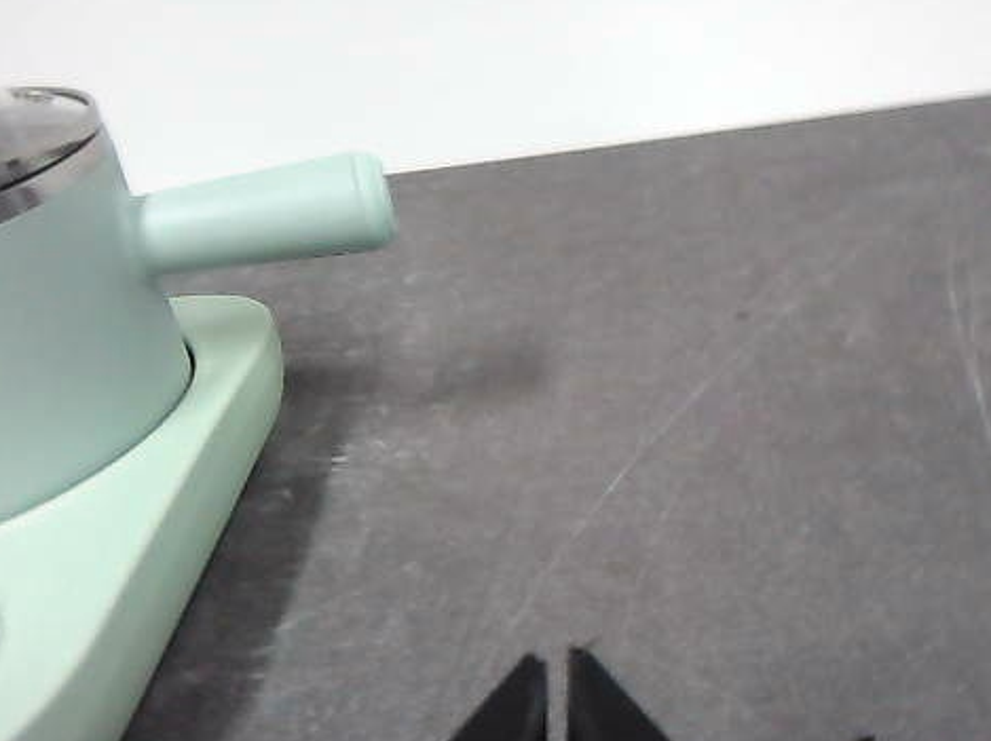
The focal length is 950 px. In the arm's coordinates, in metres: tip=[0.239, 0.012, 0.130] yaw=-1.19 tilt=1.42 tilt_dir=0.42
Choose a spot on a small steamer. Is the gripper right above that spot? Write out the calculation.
Small steamer: pixel (7, 353)
Spot straight below the gripper: below the picture
Error right in the picture ≈ -0.155 m
Error up in the picture ≈ 0.155 m
Picture right, in the arm's axes = (cos(yaw), sin(yaw)) = (cos(-1.19), sin(-1.19)) = (0.372, -0.928)
Picture up, in the arm's axes = (-sin(yaw), cos(yaw)) = (0.928, 0.372)
Move = error right × picture right + error up × picture up = -0.155 × (0.372, -0.928) + 0.155 × (0.928, 0.372) = (0.086, 0.201) m
New position = tip + move = (0.239, 0.012) + (0.086, 0.201) = (0.325, 0.213) m
Length of the move = √(0.086² + 0.201²) = 0.219 m
Lined up (within 0.02 m)? 0.219 ≥ 0.02, so no
